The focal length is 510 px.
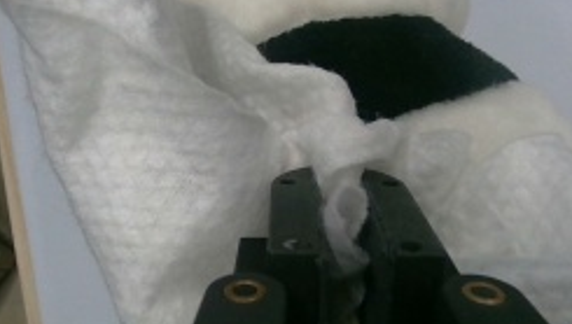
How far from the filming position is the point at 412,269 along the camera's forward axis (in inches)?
2.90

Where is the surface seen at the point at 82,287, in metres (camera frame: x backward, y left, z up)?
(-0.218, 0.088, -0.055)

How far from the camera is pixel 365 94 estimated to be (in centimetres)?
16.6

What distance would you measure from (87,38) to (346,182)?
6.0 cm

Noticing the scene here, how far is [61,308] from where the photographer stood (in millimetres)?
214

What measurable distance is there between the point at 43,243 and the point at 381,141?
17.7cm

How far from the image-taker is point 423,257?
7.3 cm

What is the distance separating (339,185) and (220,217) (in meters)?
0.03

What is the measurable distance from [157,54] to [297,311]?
6.2 centimetres

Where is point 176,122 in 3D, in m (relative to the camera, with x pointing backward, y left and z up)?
(-0.104, 0.023, 0.008)

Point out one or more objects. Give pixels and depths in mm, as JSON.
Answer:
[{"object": "bunched white wipe", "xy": [138, 127], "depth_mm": 103}]

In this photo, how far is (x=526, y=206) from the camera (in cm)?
12.4

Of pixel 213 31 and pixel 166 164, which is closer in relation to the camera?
pixel 166 164

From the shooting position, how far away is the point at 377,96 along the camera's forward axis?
6.50 inches

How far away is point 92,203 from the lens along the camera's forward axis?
104mm

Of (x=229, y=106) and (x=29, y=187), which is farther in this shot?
(x=29, y=187)

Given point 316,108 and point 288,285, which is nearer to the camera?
point 288,285

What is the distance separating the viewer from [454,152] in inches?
5.02
